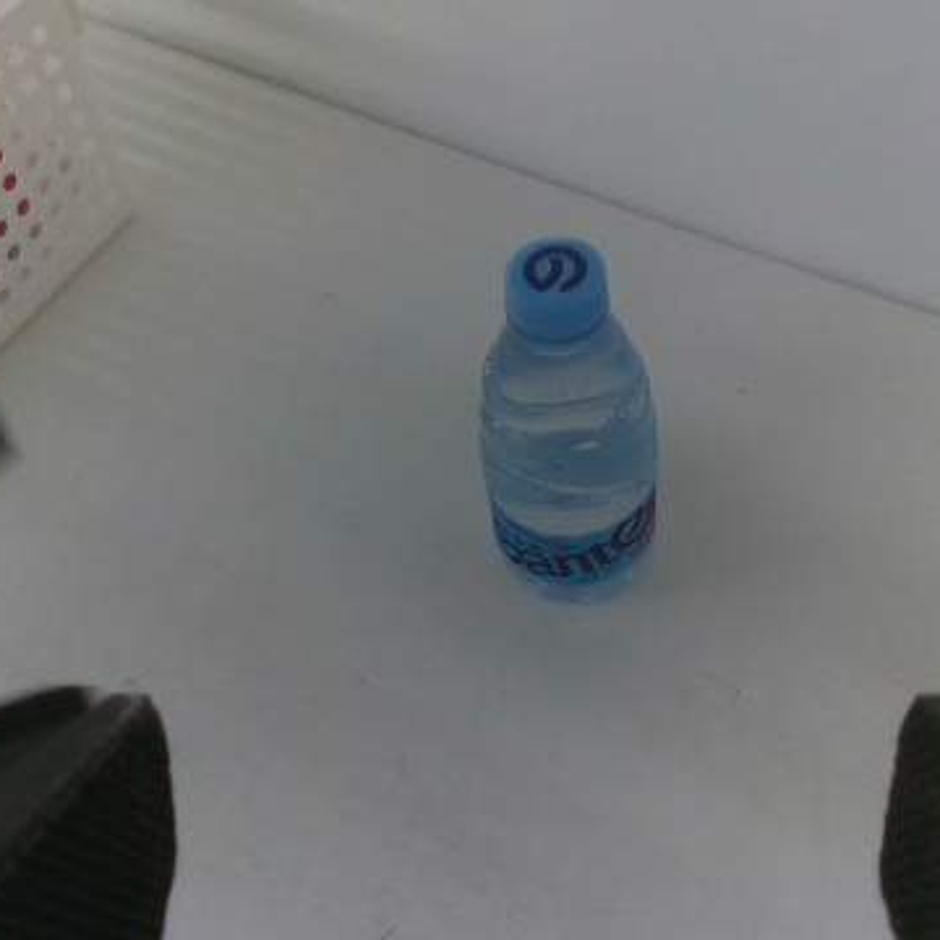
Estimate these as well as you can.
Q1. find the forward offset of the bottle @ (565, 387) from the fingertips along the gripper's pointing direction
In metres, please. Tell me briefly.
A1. 0.253 meters along the approach axis.

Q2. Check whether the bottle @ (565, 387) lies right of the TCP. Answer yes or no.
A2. Yes.

